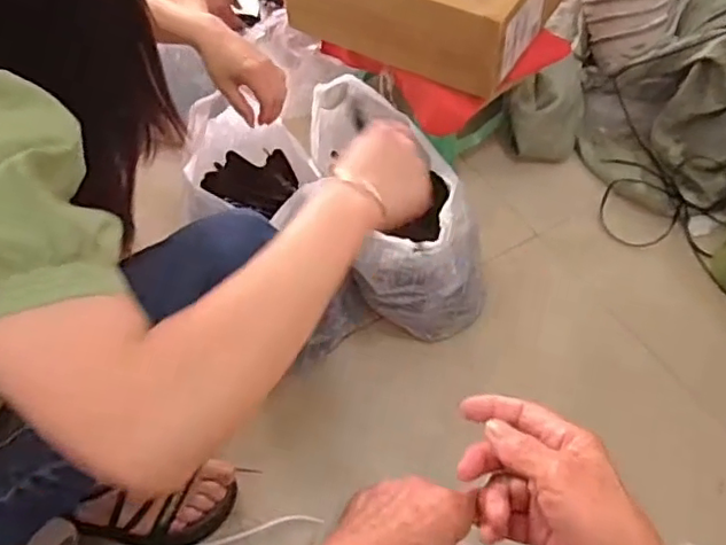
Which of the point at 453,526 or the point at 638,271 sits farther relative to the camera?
the point at 638,271

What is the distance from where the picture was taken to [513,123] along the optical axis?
46.21 inches

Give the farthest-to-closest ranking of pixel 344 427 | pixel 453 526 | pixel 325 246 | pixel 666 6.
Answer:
pixel 666 6 > pixel 344 427 > pixel 325 246 > pixel 453 526

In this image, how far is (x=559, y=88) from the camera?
3.751 ft

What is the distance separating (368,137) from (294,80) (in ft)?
2.536

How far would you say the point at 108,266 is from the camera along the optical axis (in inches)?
17.02

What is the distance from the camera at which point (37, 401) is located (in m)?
0.406

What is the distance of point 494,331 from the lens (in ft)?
3.278

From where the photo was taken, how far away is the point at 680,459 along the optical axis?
95.3 cm

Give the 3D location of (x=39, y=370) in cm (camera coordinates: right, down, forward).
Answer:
(-18.6, 5.3, 40.9)

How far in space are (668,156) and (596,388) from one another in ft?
1.522

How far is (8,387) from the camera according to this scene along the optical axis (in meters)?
0.410

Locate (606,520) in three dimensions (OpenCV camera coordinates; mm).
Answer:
(121, 119, 346)

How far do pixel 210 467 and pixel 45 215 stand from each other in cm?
52.3

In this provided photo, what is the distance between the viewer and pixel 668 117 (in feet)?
3.822

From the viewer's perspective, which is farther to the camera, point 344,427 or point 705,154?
point 705,154

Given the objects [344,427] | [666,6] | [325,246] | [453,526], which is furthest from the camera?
[666,6]

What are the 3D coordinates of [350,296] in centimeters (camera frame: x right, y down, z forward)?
(-1.5, 2.8, 99.7)

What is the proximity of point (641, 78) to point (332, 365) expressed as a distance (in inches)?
31.19

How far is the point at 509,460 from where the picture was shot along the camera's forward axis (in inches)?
15.60

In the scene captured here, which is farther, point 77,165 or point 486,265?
point 486,265

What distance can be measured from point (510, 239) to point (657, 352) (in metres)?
0.269

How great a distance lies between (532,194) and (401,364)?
0.375m
